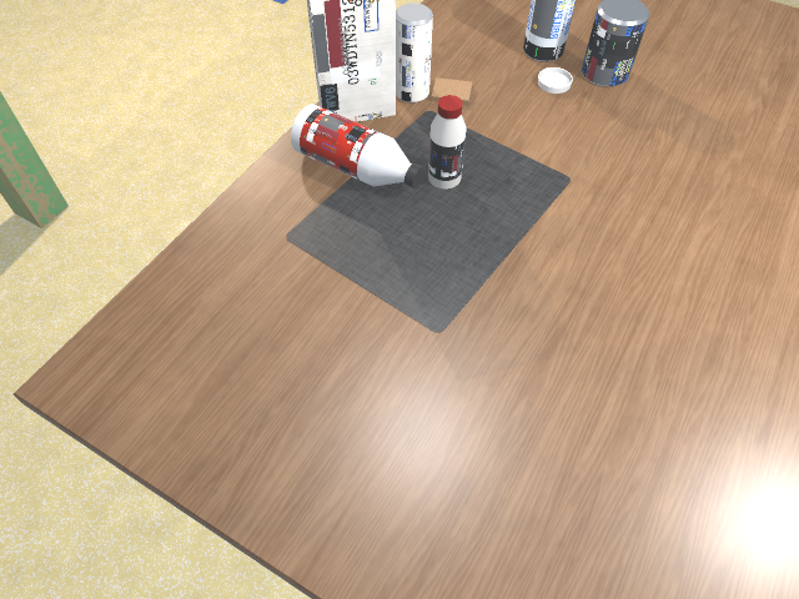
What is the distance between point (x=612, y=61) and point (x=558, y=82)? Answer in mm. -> 83 mm
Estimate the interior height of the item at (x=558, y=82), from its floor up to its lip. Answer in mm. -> 8 mm
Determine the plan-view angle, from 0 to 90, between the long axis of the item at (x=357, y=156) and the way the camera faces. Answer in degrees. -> 58°
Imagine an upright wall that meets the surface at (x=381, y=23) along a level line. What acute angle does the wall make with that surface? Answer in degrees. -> 0°
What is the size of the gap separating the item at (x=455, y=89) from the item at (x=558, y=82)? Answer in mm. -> 103 mm
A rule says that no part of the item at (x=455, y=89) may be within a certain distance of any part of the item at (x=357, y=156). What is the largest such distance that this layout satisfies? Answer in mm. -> 151 mm
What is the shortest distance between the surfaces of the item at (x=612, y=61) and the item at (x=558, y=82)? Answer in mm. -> 23 mm
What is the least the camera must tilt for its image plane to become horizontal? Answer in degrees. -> 35°
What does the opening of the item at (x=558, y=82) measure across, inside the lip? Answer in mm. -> 49 mm
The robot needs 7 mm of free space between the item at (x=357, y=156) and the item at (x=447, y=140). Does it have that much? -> Yes
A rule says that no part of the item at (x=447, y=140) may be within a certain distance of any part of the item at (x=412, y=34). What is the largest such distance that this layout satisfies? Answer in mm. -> 138 mm
